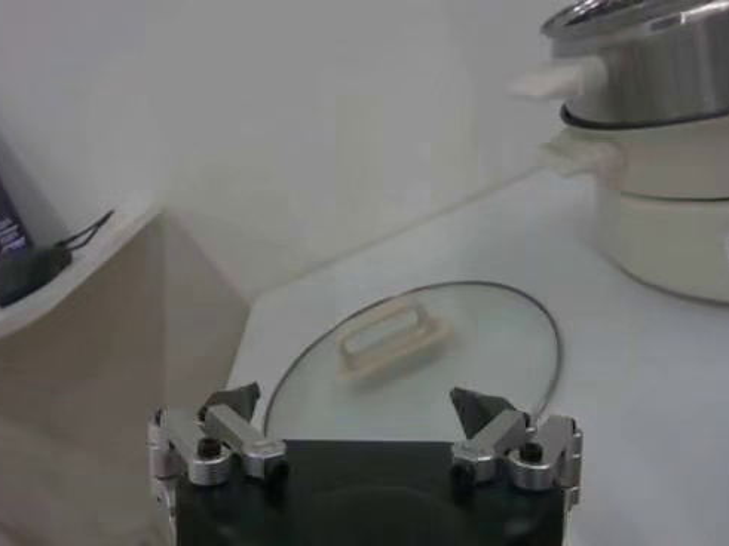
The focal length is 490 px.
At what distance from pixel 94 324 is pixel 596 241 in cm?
74.4

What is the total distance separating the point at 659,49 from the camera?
0.943ft

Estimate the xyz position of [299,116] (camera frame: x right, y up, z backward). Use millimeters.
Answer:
(-92, 218, -677)

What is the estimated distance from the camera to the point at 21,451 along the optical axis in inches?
34.48

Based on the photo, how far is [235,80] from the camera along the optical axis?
2.140 ft

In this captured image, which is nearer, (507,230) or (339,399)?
(339,399)

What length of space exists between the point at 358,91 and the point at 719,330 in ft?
1.639

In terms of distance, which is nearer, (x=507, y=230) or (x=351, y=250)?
(x=507, y=230)

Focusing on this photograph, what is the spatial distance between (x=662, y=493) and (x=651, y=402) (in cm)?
6.3

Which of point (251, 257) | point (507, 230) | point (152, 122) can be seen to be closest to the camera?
point (507, 230)

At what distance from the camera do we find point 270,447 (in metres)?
0.154

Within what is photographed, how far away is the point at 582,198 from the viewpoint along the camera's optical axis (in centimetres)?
59.3

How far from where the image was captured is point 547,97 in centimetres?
34.1

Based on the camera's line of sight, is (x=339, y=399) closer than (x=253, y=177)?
Yes

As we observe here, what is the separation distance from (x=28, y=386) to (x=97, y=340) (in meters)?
0.168

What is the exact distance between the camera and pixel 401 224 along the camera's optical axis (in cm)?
75.0

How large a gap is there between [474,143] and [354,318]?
322mm

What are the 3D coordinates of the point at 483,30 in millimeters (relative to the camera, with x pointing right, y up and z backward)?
(155, 317, -647)

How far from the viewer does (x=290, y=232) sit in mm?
746

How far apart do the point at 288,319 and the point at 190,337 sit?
0.817ft

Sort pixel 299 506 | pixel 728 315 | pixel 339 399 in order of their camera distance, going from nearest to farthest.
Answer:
pixel 299 506 → pixel 728 315 → pixel 339 399

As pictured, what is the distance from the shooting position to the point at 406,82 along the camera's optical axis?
66.8 cm

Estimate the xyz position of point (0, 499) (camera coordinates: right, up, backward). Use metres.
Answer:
(-0.725, -0.451, -0.921)
